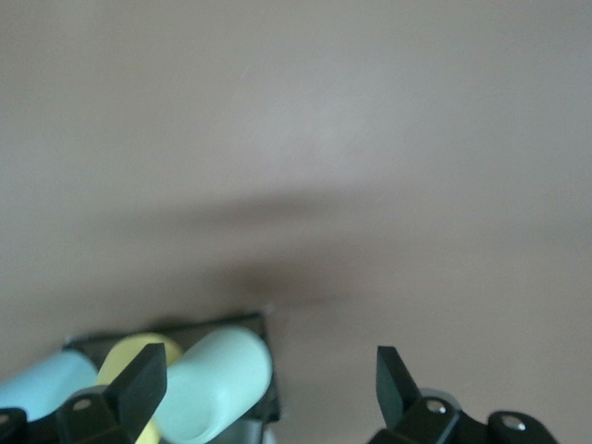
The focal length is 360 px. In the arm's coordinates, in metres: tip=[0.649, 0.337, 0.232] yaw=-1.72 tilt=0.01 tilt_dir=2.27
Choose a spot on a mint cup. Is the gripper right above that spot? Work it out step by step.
Mint cup: at (220, 376)
Where the gripper would land: (287, 252)
Error right in the image ≈ -0.048 m
Error up in the image ≈ -0.068 m
Image right, in the arm's axes = (cos(yaw), sin(yaw)) = (cos(-1.72), sin(-1.72)) = (-0.149, -0.989)
Image up, in the arm's axes = (-sin(yaw), cos(yaw)) = (0.989, -0.149)
Move = error right * image right + error up * image up = -0.048 * (-0.149, -0.989) + (-0.068) * (0.989, -0.149) = (-0.060, 0.058) m
New position = tip + move = (0.649, 0.337) + (-0.060, 0.058) = (0.589, 0.395) m
Distance to move = sqrt((-0.060)^2 + 0.058^2) = 0.083 m
Lined up (within 0.02 m)? 0.083 >= 0.02, so no
